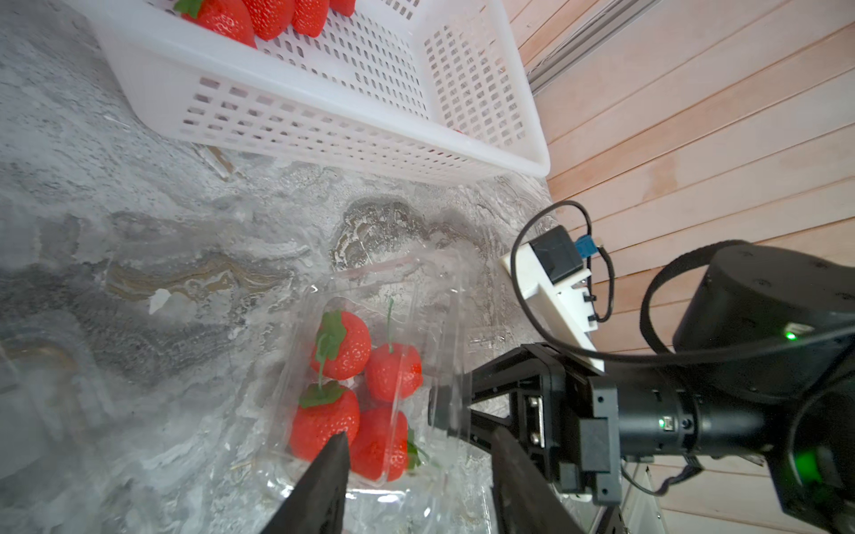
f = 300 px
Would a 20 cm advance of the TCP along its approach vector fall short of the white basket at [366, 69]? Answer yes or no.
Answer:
yes
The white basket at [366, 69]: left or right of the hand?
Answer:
left
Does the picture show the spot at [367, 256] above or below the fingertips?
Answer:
above
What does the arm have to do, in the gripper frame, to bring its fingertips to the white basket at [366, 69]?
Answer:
left 5.2 cm, up 12.2 cm and forward 28.5 cm
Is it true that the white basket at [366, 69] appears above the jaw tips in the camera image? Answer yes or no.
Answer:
yes
